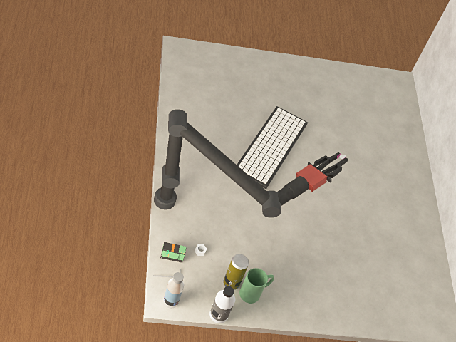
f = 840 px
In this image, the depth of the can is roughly 8 feet.
